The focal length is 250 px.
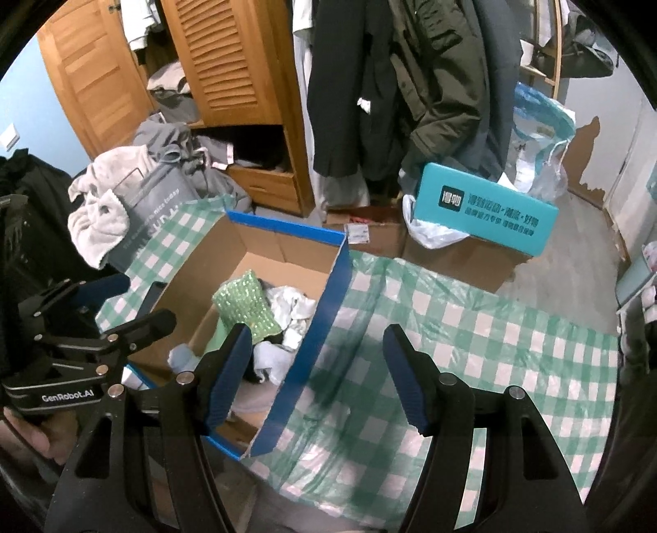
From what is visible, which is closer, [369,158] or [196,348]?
[196,348]

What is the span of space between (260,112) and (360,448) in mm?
864

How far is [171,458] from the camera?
4.1cm

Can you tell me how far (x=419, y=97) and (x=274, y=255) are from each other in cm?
49.6

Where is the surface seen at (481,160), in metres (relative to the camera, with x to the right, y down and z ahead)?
(0.360, -0.229, 0.437)

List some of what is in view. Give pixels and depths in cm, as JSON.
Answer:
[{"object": "checked cloth", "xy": [472, 328], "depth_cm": 33.8}]

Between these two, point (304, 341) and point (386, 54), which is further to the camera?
point (386, 54)

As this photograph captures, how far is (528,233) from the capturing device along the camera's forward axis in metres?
0.42

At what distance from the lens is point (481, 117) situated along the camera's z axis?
0.34m

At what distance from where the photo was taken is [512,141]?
0.37m

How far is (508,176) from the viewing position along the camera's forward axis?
421 millimetres

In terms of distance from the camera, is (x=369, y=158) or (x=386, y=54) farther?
(x=369, y=158)

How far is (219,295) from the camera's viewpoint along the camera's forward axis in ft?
1.17

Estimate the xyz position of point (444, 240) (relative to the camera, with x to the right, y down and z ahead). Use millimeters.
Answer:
(282, -55, 517)

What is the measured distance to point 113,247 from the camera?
46.7 centimetres

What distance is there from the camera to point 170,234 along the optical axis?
0.56 metres

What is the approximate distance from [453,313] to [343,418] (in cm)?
23.0

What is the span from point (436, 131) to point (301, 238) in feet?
1.13
